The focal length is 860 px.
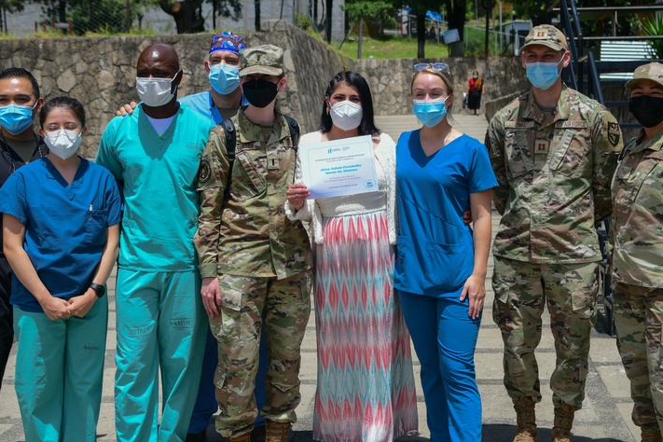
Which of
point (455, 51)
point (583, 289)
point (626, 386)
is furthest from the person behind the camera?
point (455, 51)

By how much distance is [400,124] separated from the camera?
73.8 feet

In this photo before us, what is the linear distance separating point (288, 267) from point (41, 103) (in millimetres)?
1449

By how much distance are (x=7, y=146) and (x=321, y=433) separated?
6.61 feet

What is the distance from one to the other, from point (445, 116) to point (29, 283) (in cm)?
194

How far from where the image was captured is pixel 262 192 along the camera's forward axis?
3.90 metres

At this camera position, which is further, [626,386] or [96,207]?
[626,386]

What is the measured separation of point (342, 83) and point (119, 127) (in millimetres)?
1043

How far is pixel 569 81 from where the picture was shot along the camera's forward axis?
7604 mm

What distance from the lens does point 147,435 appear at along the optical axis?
3.91 meters

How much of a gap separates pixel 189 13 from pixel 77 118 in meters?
16.9

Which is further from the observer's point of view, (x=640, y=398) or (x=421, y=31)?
(x=421, y=31)

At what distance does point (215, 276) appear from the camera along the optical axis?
3861 mm

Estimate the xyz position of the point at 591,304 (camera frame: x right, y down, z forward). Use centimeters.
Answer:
(116, 37, 382)

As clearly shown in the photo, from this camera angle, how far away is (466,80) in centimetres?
2882

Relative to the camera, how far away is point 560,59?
12.8 ft

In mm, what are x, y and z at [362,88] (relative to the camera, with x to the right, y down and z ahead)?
(140, -602, 3884)

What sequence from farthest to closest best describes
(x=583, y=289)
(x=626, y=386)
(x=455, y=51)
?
(x=455, y=51)
(x=626, y=386)
(x=583, y=289)

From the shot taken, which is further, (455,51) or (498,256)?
(455,51)

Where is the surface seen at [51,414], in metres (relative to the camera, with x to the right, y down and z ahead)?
(-1.24, 0.86, 3.84)

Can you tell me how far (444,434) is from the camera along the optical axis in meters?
3.98

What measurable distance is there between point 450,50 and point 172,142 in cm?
2908

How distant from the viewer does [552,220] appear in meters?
3.83
